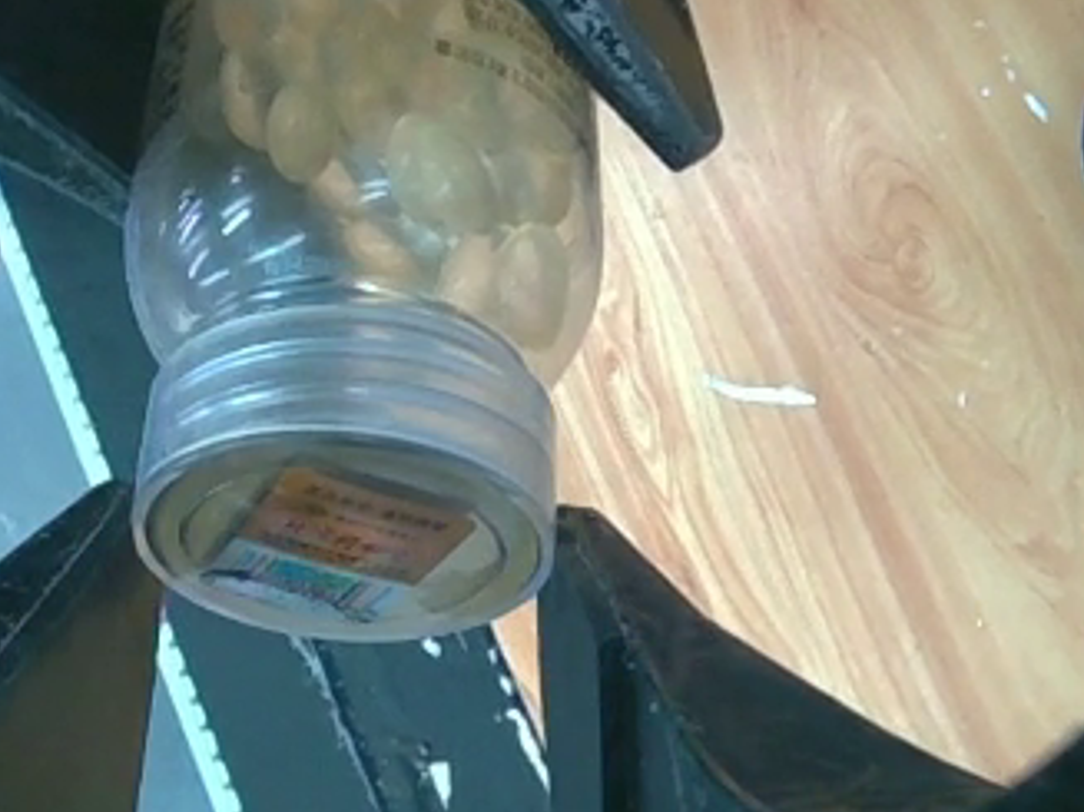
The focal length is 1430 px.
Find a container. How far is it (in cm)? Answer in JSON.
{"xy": [362, 220], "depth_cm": 13.3}
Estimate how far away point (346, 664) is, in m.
0.480
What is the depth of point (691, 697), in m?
0.090
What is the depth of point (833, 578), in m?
0.401
